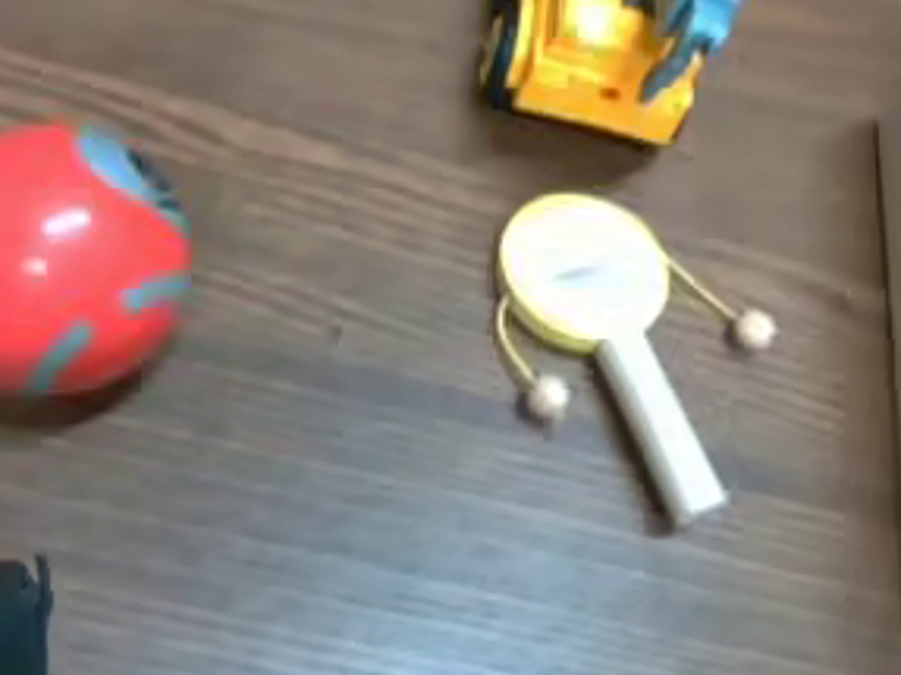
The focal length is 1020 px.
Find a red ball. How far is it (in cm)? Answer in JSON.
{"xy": [45, 268], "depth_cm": 20.1}
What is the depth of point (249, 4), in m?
0.32
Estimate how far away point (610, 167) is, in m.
0.33
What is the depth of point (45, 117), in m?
0.28
